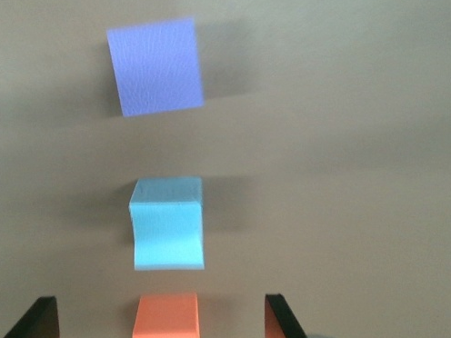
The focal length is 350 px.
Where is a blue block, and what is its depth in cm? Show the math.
Position in the image: (155, 57)
Edge pixels: (149, 24), (161, 111)
Apparent size = sqrt((161 - 149)^2 + (111 - 24)^2) = 88 px
Actual size: about 5.9 cm
Depth = focal length * actual size / apparent size = 350 * 5.9 / 88 = 23.5 cm
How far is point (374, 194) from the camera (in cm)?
33.6
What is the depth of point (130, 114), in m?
0.26
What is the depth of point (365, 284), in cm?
37.1
